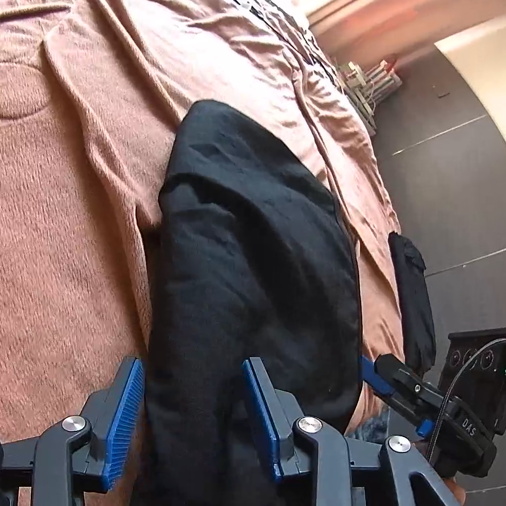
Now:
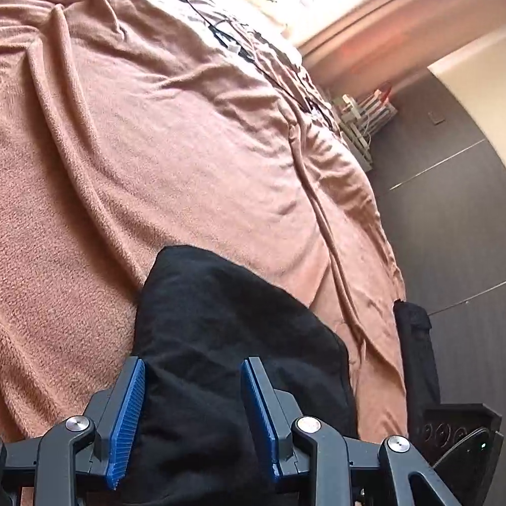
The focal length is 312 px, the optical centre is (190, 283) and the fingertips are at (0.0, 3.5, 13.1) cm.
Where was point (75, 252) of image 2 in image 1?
[137, 98]
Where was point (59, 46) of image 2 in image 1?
out of view
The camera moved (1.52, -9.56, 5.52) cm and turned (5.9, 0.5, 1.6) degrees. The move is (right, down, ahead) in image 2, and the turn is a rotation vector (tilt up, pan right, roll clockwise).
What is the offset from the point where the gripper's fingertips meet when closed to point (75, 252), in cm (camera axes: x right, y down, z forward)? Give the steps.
In image 1: (137, 98)
Lens distortion: too large to triangulate
Estimated depth ~ 15.0 cm
Right of the camera ~ -5.8 cm
Down from the camera ~ -1.6 cm
From the fingertips = (right, down, depth) - fingertips = (-5.8, -1.6, 15.0) - (0.0, 3.5, 13.1) = (-5.8, -5.1, 1.9) cm
Would closing now pinch that exact spot? no
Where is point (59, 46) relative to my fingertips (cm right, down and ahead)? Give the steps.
In image 1: out of view, so can't triangulate
Estimated depth ~ 19.1 cm
Right of the camera ~ -11.2 cm
Down from the camera ~ -20.3 cm
From the fingertips = (right, down, depth) - fingertips = (-11.2, -20.3, 19.1) - (0.0, 3.5, 13.1) = (-11.2, -23.8, 6.0) cm
Would closing now pinch that exact spot? no
